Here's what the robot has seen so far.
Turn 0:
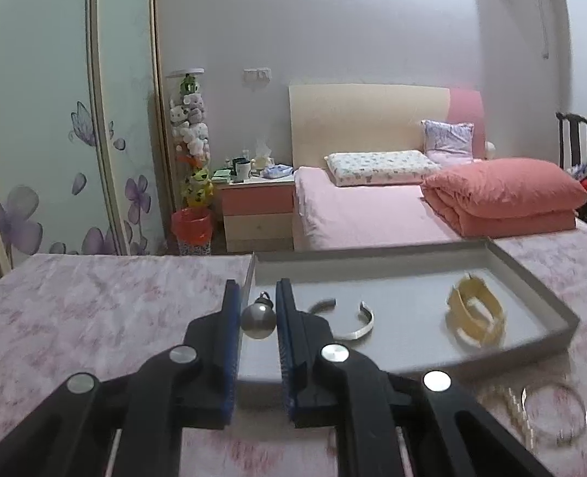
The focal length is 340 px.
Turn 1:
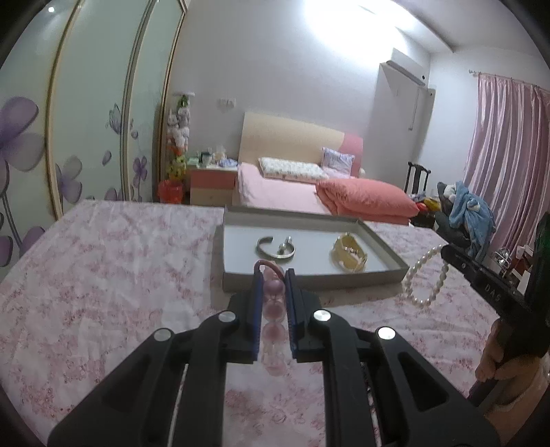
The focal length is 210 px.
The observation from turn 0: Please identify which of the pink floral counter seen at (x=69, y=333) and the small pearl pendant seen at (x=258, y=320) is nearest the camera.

the small pearl pendant

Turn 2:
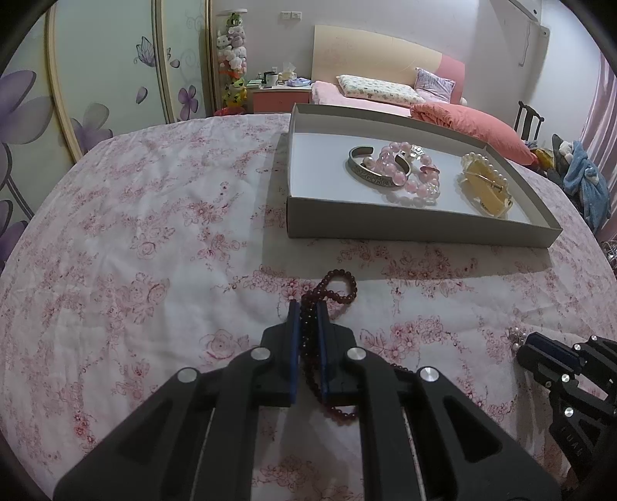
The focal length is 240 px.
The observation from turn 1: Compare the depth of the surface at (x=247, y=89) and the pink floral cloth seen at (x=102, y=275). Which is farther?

the surface at (x=247, y=89)

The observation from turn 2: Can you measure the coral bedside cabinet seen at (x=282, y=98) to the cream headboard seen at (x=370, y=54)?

around 893 millimeters

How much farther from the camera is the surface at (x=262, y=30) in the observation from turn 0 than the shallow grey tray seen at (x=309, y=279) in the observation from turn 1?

1654 millimeters

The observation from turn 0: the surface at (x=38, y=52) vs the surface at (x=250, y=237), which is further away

the surface at (x=250, y=237)

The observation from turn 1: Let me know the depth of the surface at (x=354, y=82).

around 2053 millimeters

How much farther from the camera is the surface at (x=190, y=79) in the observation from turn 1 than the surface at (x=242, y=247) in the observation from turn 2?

1551 millimeters

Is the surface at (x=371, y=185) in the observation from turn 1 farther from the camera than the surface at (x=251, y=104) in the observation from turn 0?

no

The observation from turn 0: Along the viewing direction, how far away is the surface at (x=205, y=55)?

around 1968 millimeters

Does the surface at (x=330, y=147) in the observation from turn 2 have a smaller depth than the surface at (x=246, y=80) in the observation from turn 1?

yes

